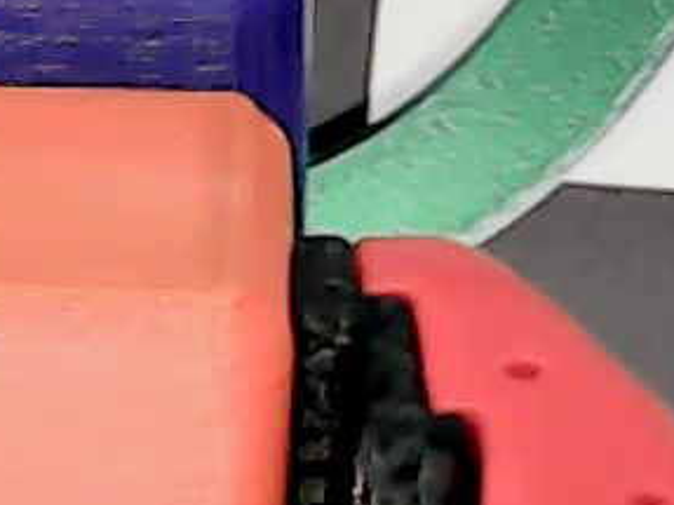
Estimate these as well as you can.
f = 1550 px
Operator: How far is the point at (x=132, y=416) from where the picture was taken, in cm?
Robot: 11cm
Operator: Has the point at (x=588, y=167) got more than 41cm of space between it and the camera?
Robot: No
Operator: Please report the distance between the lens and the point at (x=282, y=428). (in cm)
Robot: 11cm
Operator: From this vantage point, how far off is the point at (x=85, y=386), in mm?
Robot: 109mm
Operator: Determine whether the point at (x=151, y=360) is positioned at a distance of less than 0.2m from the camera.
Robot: Yes
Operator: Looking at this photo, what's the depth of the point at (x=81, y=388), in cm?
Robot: 11cm
